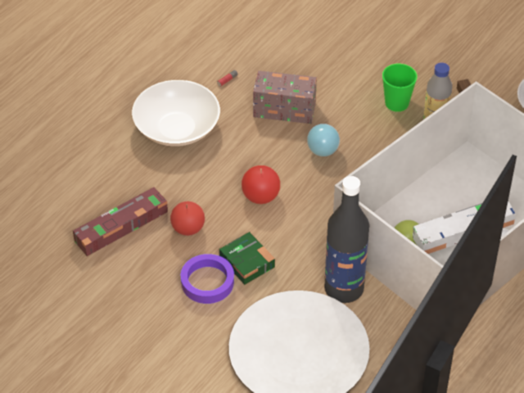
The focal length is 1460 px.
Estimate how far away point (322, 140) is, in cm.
294.6
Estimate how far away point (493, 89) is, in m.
3.122
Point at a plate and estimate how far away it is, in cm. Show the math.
Pixel: (299, 345)
Edges: (229, 341), (368, 341)
Apparent span = 368 − 229 = 139 px
True span ≈ 25.4 cm
Distance = focal length × true span ÷ apparent span = 1460 × 25.4 ÷ 139 = 266.8 cm
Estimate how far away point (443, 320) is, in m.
2.317
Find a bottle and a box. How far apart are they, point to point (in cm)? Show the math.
Bottle: at (438, 89), depth ≈ 295.0 cm
Box: at (284, 97), depth ≈ 300.7 cm
Difference in the image plane ≈ 31.1 cm
Depth difference = 300.7 − 295.0 = 5.7 cm
Distance = √(difference in the image plane² + depth difference²) = √(31.1² + 5.7²) = 31.6 cm
